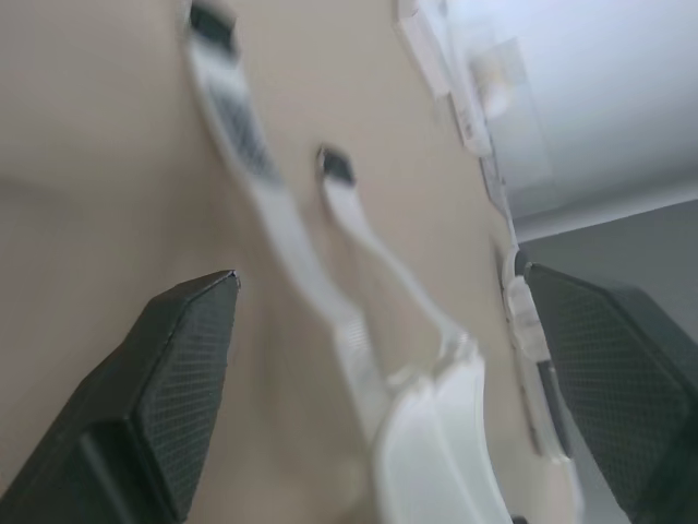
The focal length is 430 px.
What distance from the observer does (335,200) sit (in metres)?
0.180

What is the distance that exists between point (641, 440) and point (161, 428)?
2.84 inches

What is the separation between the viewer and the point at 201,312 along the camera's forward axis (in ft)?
0.252

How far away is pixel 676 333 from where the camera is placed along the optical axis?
0.210ft

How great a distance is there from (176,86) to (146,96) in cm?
1.2

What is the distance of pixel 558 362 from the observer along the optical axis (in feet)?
0.290

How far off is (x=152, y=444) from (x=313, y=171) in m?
0.129

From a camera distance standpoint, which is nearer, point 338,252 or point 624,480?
point 624,480

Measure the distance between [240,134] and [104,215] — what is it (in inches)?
2.14

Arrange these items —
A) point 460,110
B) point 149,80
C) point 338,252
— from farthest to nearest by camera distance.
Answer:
point 460,110 → point 338,252 → point 149,80

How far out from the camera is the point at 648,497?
6.4cm

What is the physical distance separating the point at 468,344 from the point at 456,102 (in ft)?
1.329

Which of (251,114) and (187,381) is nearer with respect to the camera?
(187,381)

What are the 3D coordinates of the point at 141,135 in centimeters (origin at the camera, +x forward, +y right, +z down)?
(10.3, -5.0, -3.0)

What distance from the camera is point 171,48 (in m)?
0.118

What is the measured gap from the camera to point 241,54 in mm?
144

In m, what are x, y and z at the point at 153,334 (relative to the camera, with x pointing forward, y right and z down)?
(0.066, -0.030, 0.011)

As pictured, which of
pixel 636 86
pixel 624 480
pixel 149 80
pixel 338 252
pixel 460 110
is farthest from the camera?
pixel 636 86

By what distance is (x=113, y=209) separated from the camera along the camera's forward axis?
93mm

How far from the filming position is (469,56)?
591 millimetres

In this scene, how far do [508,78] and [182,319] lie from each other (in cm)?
69.0

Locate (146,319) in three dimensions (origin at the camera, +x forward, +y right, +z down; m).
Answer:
(0.070, -0.033, 0.010)

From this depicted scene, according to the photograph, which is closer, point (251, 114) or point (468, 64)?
point (251, 114)
